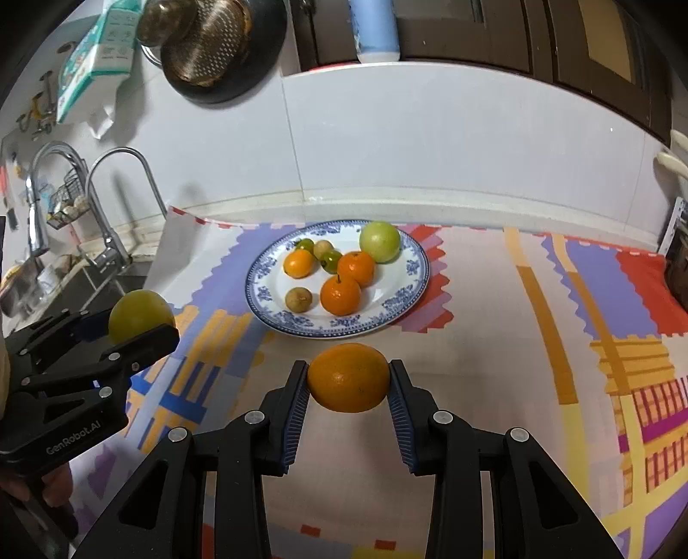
Q1. depth of the blue-and-white plate at (262,296)
In centimetres, please. Round it.
A1. 29 cm

Q2. depth of the spot at pixel (413,485)
In centimetres, please. Round it.
A2. 14 cm

Q3. depth of the spot at pixel (496,173)
In centimetres, please. Round it.
A3. 30 cm

Q4. depth of the spot at pixel (509,137)
In centimetres, please. Round it.
A4. 26 cm

Q5. depth of the spot at pixel (280,105)
In centimetres, please. Round it.
A5. 30 cm

Q6. depth of the spot at pixel (351,136)
In centimetres, please. Round it.
A6. 31 cm

Q7. How far from the camera would you say the spot at pixel (210,300) is in centimetres? Round it.
A7. 31 cm

Q8. What's the z-distance of the spot at pixel (277,395) from the camera in centimetres? Round it.
A8. 9 cm

